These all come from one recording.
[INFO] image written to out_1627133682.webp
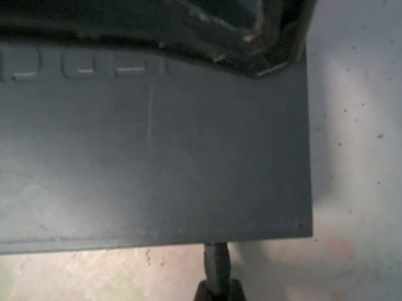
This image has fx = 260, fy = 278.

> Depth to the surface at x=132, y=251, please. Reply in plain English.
It's 10.5 cm away.
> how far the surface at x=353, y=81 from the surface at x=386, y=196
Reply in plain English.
It's about 4.5 cm.
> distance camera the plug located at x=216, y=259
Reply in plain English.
The plug located at x=216, y=259 sits about 8.9 cm away.
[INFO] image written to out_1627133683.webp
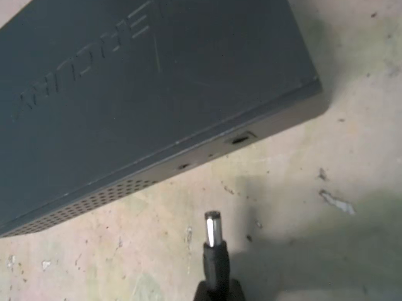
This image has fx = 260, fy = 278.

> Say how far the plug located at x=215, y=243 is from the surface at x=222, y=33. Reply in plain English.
About 6.7 cm, straight-line.
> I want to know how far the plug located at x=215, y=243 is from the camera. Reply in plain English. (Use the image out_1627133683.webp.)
I'd say 8.8 cm.
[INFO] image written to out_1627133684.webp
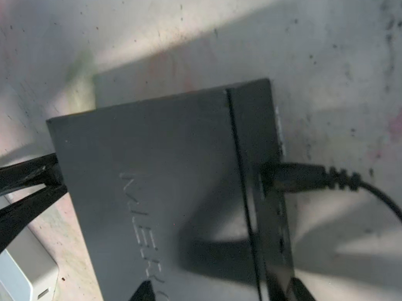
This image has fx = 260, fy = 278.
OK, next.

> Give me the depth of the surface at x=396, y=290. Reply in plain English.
Depth: 8.5 cm.
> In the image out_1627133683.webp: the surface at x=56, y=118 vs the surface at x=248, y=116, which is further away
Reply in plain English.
The surface at x=56, y=118 sits farther back.
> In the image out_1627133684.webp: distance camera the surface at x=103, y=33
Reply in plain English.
12.6 cm or so.
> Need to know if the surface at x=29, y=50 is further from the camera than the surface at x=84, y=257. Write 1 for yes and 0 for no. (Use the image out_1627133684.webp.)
0
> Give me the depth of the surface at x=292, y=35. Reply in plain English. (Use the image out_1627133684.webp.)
That's 8.0 cm.
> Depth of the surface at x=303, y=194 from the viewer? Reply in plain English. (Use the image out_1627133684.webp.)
It's 9.3 cm away.
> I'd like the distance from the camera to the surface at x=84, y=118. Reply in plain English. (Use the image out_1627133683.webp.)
Depth: 11.1 cm.
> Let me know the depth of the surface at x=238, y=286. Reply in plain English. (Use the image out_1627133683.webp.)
It's roughly 8.9 cm from the lens.
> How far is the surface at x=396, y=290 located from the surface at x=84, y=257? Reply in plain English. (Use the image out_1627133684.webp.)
Somewhere around 20.0 cm.
